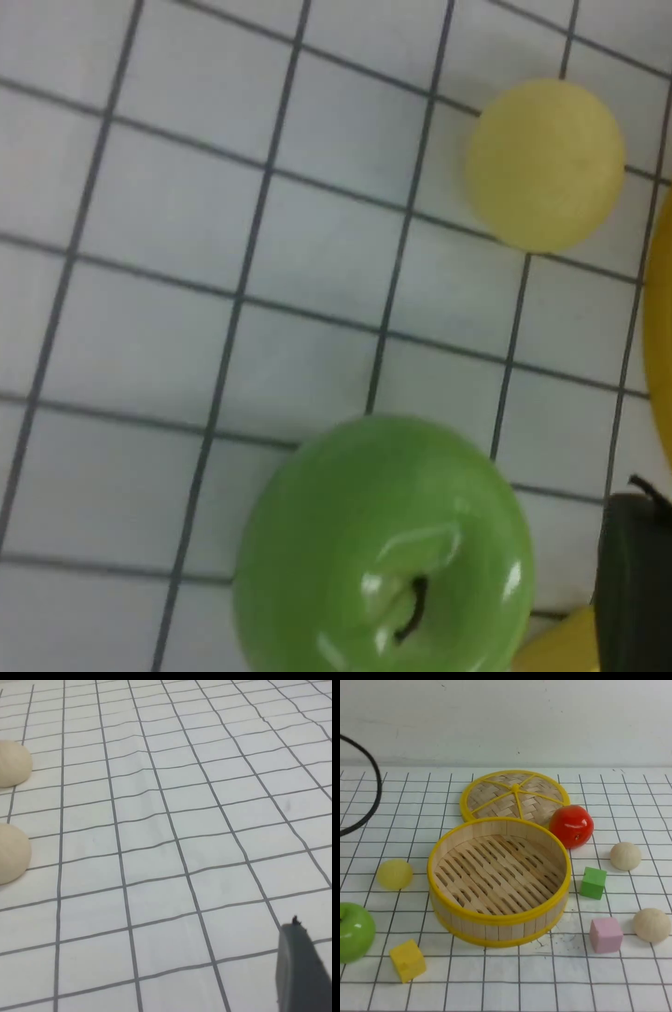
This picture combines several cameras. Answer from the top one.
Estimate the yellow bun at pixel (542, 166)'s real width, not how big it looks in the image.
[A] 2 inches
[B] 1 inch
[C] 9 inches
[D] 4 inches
[A] 2 inches
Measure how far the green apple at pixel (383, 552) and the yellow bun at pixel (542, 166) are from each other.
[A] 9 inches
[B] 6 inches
[B] 6 inches
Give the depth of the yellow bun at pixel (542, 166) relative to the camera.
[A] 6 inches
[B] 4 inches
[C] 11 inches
[C] 11 inches
